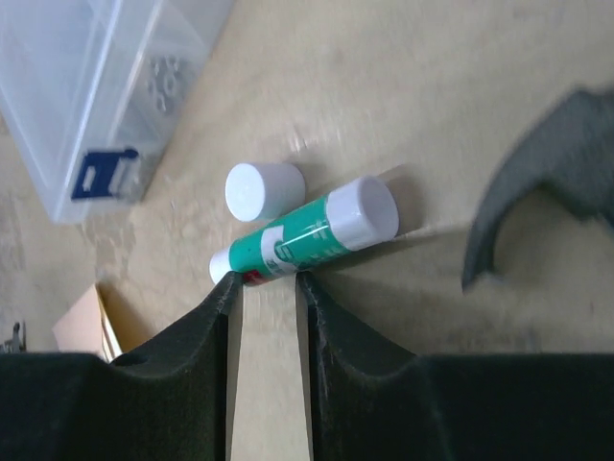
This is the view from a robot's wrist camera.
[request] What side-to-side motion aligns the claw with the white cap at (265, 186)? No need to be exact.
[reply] left: 1 millimeter
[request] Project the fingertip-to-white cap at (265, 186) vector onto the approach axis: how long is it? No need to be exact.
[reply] 22 millimeters
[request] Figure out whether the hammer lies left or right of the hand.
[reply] right
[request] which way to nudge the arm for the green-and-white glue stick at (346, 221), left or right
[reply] right
